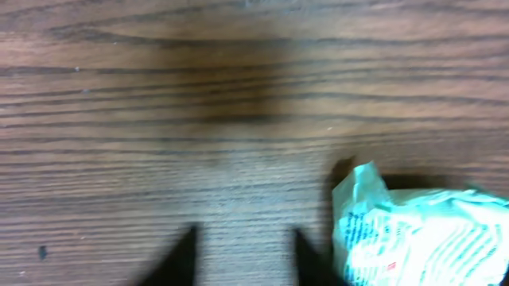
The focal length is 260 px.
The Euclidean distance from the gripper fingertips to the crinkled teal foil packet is 60 millimetres.
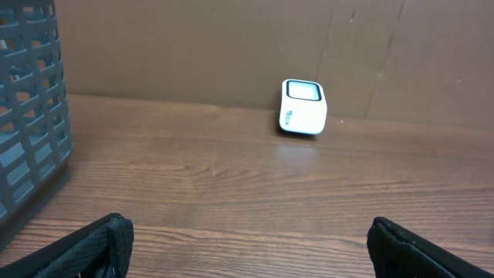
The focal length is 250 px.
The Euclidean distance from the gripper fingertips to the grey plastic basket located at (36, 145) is 283 millimetres.
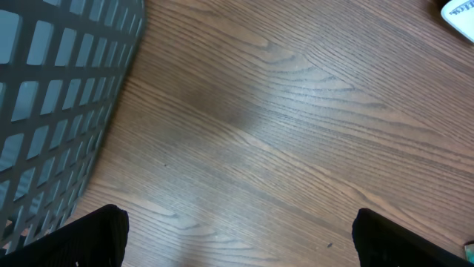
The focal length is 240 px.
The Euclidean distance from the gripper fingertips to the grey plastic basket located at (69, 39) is 163 millimetres.
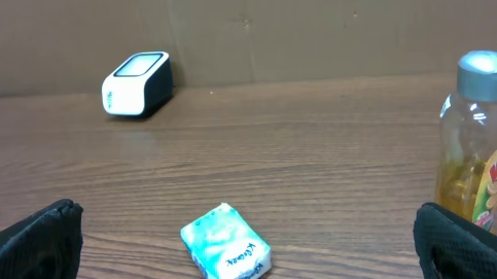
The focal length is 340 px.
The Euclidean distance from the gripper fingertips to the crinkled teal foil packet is 202 millimetres.
